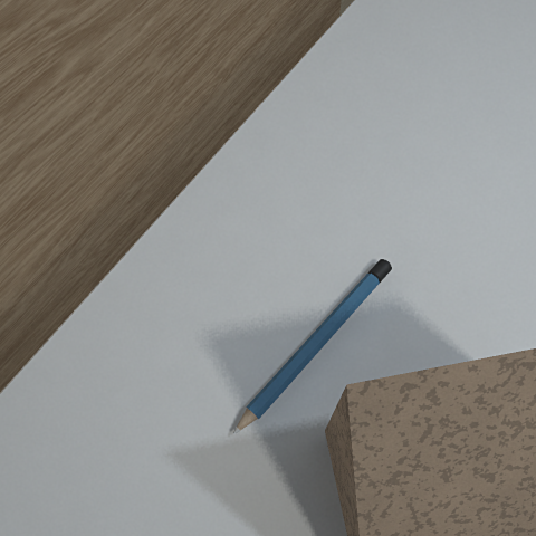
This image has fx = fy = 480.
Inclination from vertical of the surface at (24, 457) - 90°
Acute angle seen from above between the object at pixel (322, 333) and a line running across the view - 47°
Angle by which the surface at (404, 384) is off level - 52°
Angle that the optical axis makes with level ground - 64°
